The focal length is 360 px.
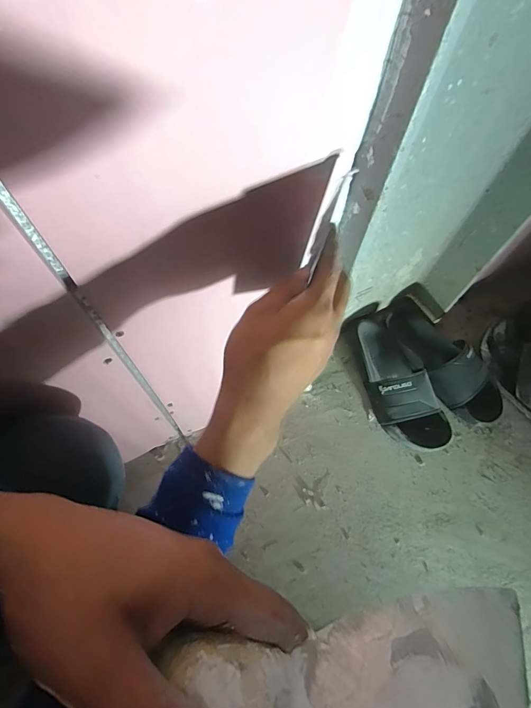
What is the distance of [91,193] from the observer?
203 millimetres

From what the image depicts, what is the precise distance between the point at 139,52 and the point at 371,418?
632 mm

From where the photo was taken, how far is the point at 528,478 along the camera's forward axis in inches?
25.09

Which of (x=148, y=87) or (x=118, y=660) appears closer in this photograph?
(x=118, y=660)

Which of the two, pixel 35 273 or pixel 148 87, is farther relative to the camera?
pixel 35 273

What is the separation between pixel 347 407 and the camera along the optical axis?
690 mm

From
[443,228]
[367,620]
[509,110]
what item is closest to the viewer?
[367,620]

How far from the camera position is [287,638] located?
0.496 feet

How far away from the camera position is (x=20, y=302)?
24.2 centimetres

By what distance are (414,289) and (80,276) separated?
0.660m

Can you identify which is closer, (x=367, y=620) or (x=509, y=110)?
(x=367, y=620)

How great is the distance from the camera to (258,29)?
0.177 meters

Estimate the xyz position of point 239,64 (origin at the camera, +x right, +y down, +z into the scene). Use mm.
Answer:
(-13, -148, 187)

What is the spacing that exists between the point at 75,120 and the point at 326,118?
15.8 cm

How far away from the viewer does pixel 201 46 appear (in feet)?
0.559

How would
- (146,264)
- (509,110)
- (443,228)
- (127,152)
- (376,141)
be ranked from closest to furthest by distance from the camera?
(127,152), (376,141), (146,264), (509,110), (443,228)

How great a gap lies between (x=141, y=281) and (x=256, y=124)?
0.149m

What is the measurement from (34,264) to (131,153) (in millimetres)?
92

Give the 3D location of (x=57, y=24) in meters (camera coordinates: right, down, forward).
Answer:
(-0.079, -0.125, 0.139)

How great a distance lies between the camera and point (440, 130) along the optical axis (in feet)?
1.246

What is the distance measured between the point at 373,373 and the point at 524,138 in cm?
40.6

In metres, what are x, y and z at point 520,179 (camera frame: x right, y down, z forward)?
(0.335, -0.229, 0.478)

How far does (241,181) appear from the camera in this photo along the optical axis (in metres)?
0.250
